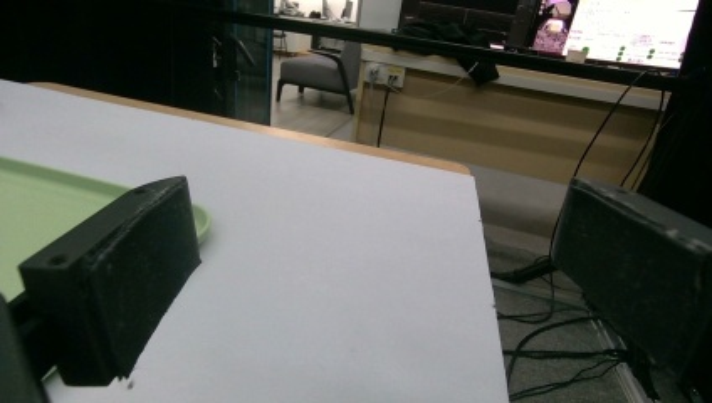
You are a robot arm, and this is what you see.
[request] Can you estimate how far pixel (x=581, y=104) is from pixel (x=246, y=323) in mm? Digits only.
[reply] 1451
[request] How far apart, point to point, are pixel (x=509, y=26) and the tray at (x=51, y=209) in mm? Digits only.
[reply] 1665
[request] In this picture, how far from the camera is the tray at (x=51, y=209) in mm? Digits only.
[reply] 274
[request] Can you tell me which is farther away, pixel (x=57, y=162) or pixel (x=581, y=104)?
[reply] pixel (x=581, y=104)
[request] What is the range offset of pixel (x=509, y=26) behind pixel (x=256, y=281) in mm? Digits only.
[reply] 1259
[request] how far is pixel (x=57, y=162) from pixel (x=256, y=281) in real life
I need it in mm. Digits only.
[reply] 273
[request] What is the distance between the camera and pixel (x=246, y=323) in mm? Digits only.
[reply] 204
